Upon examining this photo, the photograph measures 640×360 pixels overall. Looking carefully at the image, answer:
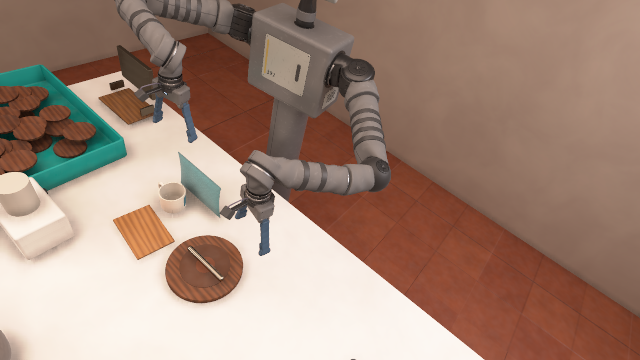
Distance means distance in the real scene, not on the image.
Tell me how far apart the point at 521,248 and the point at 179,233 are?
2330 millimetres

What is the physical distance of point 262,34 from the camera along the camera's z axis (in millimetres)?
1216

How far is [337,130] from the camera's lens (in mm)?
3027

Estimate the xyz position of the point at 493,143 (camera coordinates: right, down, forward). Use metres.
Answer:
(1.153, -0.242, 2.395)

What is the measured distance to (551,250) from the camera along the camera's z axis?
2.491m

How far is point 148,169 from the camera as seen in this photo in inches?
53.16

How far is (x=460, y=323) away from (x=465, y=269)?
38.6 centimetres

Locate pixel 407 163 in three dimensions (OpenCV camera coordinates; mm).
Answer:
(706, -133, 2908)

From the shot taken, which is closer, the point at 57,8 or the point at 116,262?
the point at 116,262

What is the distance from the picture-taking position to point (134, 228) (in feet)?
3.811

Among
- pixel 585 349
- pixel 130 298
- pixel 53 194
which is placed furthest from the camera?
pixel 585 349

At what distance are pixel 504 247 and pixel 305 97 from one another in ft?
6.466

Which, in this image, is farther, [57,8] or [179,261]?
[57,8]

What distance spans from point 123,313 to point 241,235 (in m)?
0.407

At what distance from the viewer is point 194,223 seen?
48.48 inches

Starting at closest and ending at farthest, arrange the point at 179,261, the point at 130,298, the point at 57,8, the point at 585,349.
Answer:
the point at 130,298, the point at 179,261, the point at 585,349, the point at 57,8

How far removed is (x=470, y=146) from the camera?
2505 millimetres

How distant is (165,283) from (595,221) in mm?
2450

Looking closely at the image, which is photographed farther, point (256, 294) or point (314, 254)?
point (314, 254)

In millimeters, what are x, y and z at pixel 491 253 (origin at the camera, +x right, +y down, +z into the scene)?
(1161, 498, 2441)

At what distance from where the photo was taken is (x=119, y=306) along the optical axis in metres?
0.997

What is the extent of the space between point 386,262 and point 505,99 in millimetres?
1242

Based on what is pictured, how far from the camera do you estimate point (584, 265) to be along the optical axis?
7.862ft
